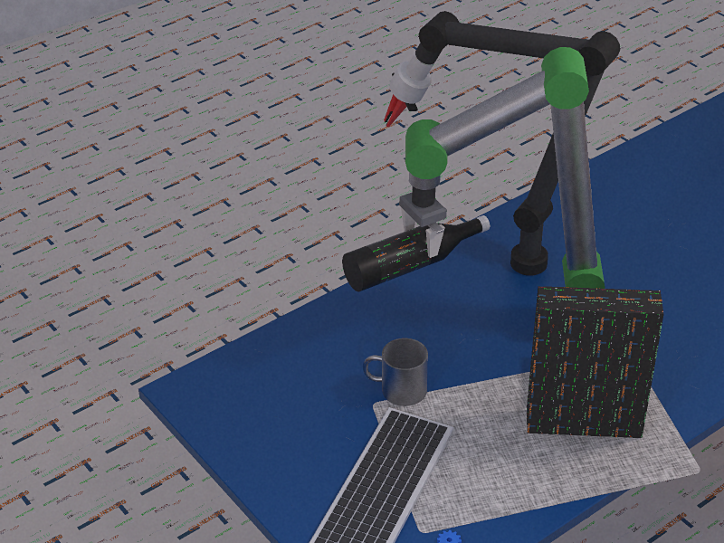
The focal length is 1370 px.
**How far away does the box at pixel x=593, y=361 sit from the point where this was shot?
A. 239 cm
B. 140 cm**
A

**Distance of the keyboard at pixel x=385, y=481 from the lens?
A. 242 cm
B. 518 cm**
A

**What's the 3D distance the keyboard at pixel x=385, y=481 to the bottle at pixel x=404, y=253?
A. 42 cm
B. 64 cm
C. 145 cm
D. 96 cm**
A

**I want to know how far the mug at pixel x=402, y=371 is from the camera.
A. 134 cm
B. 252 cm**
B

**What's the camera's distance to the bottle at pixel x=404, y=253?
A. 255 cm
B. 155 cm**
A

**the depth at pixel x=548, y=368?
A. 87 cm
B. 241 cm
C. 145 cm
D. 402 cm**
B

